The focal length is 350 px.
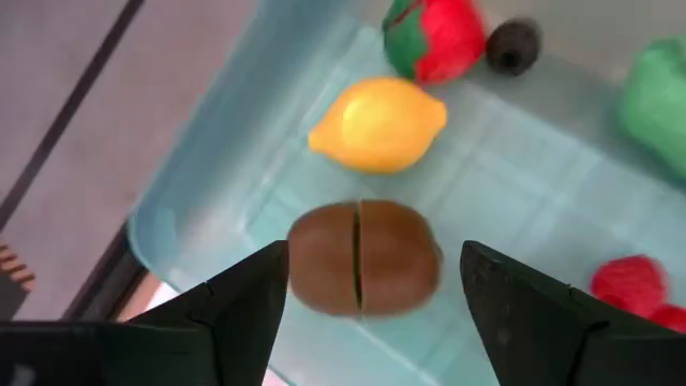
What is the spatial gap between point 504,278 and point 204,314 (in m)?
0.064

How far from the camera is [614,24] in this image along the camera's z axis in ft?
0.518

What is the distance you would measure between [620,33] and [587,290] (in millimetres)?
117

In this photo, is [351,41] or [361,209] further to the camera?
[351,41]

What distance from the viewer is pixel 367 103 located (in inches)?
5.30

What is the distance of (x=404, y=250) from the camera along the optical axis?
120 millimetres

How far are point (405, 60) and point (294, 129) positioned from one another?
0.069m

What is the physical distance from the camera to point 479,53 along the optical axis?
0.148 metres

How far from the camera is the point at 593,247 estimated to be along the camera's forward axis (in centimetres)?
15.1

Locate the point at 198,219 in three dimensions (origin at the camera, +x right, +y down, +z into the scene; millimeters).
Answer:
(-77, 12, 180)

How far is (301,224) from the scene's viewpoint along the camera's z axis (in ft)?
0.422

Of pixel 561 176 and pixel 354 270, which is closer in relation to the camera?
pixel 354 270

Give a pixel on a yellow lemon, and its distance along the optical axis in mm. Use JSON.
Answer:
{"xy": [377, 122], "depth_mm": 133}

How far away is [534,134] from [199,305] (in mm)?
158

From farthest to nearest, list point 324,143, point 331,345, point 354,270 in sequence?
point 331,345 → point 324,143 → point 354,270

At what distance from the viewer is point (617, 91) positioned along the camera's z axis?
0.510ft

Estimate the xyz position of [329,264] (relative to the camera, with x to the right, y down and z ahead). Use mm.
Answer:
(-6, 23, 119)

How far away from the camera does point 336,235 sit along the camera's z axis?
0.121 meters
